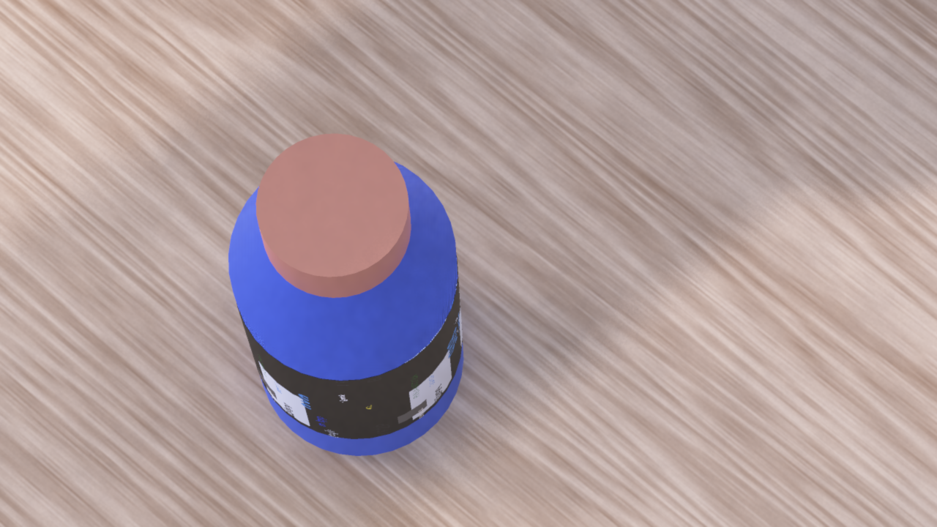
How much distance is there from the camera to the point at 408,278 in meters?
0.552

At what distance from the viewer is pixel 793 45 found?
658 millimetres

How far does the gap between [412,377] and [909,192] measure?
5.43 inches

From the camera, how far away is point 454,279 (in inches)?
22.30

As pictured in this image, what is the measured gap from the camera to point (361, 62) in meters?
0.659

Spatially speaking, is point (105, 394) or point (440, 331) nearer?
point (440, 331)

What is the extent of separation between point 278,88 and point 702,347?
0.119 m

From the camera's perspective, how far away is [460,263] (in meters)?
0.642

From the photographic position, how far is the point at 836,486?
62.3 cm

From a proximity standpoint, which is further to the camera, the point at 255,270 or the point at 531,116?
the point at 531,116

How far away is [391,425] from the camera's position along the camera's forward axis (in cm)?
60.8

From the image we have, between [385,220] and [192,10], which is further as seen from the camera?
[192,10]

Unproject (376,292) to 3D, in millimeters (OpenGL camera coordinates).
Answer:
(-18, -6, -548)

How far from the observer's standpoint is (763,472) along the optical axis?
2.048 feet

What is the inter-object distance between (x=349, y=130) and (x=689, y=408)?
4.14 inches

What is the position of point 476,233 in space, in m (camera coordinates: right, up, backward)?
(0.002, 0.007, -0.644)

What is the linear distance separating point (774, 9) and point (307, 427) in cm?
15.5
